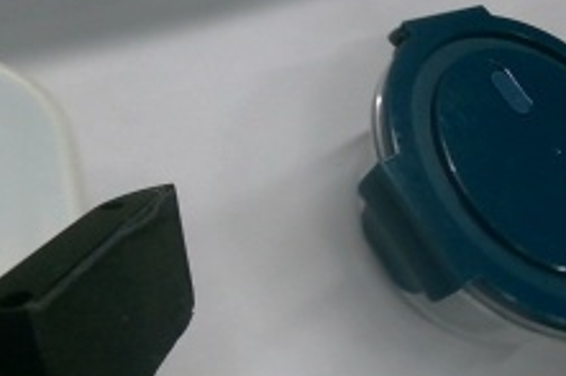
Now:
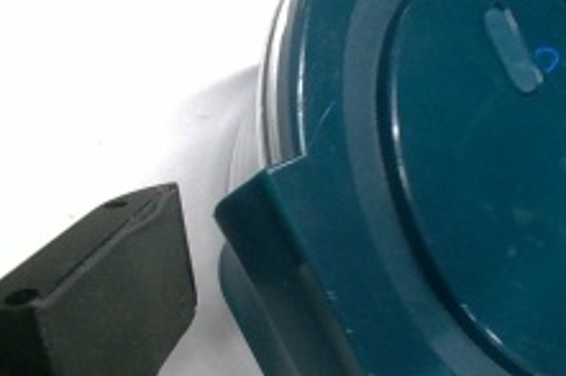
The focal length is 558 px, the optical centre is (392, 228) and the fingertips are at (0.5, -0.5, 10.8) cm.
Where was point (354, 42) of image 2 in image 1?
[416, 103]
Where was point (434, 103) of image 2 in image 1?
[464, 127]
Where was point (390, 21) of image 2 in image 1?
[434, 89]
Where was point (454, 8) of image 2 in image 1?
[471, 76]
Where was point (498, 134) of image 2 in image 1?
[506, 140]
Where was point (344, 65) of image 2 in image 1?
[412, 114]
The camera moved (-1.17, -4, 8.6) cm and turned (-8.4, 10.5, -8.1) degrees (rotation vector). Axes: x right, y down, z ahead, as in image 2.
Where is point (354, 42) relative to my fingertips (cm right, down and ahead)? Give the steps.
In image 1: (416, 103)
Lens distortion: small
With the camera's turn undone = (416, 103) rotated by (8.4, -10.5, 8.1) degrees = (337, 10)
Shift in y = 10 − 42 = -32 px
Pixels from centre = 10 − 228 = -218 px
Depth = (focal length × move down − pixels from centre × move ahead) ÷ shift = (558 × (-4) − (-218) × 8.6) ÷ (-32) = (-2232 − (-1874.8)) ÷ (-32) = -357.2 ÷ (-32) = 11.2 cm
Right of the camera = (x − centre x) × depth ÷ focal length = (354 − 392) × 11.2 ÷ 558 = -0.8 cm
Down from the camera = (y − centre y) × depth ÷ focal length = (42 − 228) × 11.2 ÷ 558 = -3.7 cm
Offset = (right, down, depth) − fingertips = (-0.8, -3.7, 11.2) − (0.5, -0.5, 10.8) = (-1.3, -3.2, 0.4) cm
Between the fingers? no
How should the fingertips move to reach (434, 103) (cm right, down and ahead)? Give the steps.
In image 1: (464, 127)
Lens distortion: small
With the camera's turn undone = (464, 127) rotated by (8.4, -10.5, 8.1) degrees = (382, 45)
Shift in y = 45 − 103 = -58 px
Pixels from centre = 45 − 228 = -183 px
Depth = (focal length × move down − pixels from centre × move ahead) ÷ shift = (558 × (-4) − (-183) × 8.6) ÷ (-58) = (-2232 − (-1573.8)) ÷ (-58) = -658.2 ÷ (-58) = 11.3 cm
Right of the camera = (x − centre x) × depth ÷ focal length = (434 − 392) × 11.3 ÷ 558 = 0.9 cm
Down from the camera = (y − centre y) × depth ÷ focal length = (103 − 228) × 11.3 ÷ 558 = -2.5 cm
Offset = (right, down, depth) − fingertips = (0.9, -2.5, 11.3) − (0.5, -0.5, 10.8) = (0.4, -2.0, 0.5) cm
Between the fingers? no
